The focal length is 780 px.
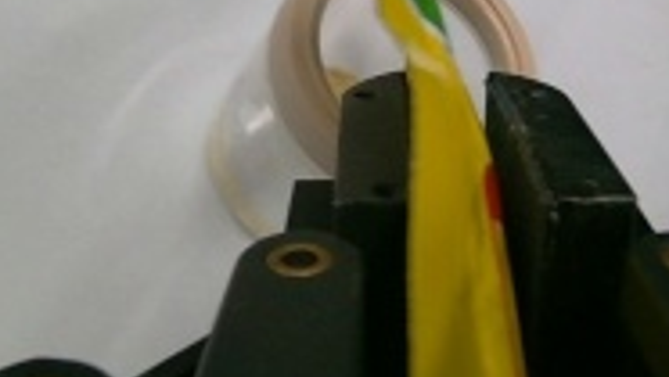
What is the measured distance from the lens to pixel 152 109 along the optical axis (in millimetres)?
285

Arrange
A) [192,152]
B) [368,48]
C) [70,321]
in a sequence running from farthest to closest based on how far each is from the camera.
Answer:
[368,48] → [192,152] → [70,321]

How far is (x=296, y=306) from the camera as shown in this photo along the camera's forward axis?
0.07 metres

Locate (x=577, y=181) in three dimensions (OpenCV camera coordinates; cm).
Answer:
(2.5, -0.1, 8.0)

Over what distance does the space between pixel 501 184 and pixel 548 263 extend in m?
0.02

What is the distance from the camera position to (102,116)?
0.908 feet

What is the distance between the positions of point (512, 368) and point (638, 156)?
31.5cm

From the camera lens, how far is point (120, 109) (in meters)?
0.28

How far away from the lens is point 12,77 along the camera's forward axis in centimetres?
26.9

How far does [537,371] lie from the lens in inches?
3.26

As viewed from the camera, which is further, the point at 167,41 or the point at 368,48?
the point at 368,48

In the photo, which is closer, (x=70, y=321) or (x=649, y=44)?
(x=70, y=321)

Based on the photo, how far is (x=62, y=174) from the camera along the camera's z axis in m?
0.27

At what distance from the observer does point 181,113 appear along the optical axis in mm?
288

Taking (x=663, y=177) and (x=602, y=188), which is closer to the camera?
(x=602, y=188)

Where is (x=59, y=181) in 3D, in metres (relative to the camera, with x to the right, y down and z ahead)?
(-0.092, -0.003, 0.266)

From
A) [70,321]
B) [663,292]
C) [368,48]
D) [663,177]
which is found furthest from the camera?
[663,177]

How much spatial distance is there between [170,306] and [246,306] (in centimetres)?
20.5

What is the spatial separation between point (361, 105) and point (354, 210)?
29 mm

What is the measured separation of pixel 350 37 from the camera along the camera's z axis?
325 mm

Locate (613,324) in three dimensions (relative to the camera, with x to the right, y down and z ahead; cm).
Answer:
(2.9, 1.4, 8.1)

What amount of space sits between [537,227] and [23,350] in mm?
209
